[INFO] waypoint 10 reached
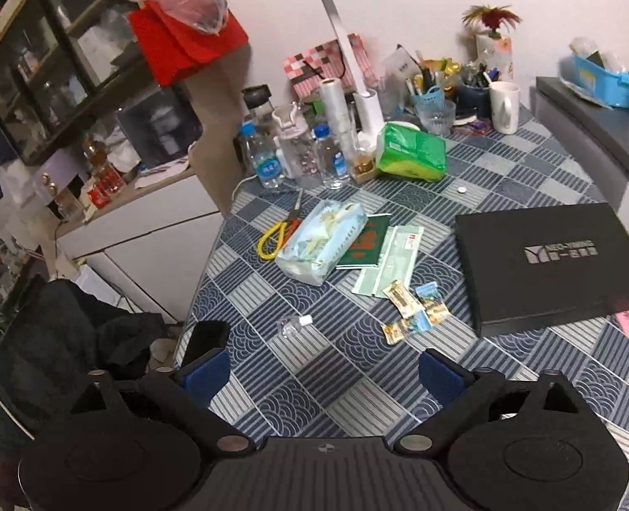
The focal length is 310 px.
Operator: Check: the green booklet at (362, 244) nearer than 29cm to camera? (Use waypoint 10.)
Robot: no
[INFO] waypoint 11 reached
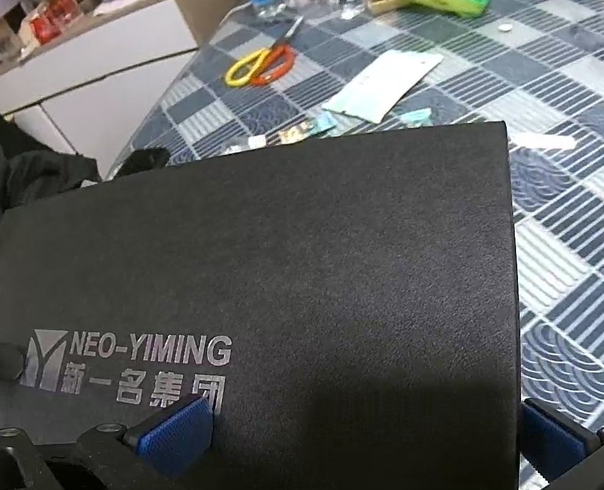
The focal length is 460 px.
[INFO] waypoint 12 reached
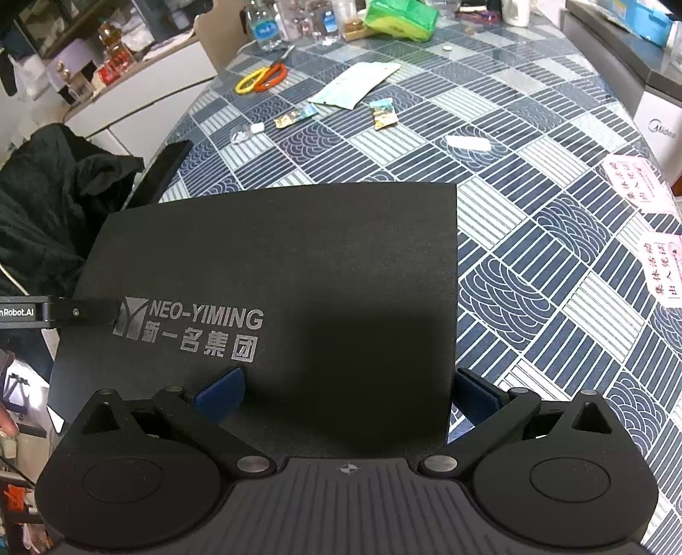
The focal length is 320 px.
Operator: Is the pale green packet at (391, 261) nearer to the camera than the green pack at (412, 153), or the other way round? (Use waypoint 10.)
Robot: the pale green packet
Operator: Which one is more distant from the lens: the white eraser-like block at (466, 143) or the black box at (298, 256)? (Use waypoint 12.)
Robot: the white eraser-like block
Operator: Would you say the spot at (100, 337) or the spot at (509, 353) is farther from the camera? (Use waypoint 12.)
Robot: the spot at (509, 353)
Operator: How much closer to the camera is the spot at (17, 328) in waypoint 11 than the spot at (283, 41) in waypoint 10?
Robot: 63.4cm
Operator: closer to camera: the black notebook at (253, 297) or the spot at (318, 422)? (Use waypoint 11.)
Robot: the spot at (318, 422)
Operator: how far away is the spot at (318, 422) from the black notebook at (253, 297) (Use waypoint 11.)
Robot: 4.7cm
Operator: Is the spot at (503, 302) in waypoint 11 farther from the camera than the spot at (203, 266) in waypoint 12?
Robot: no
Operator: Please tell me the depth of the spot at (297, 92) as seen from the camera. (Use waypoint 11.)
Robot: 61.6cm
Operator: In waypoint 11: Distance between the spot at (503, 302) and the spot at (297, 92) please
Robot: 54.8cm
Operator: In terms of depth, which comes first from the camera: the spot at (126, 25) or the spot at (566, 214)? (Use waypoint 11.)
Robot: the spot at (566, 214)
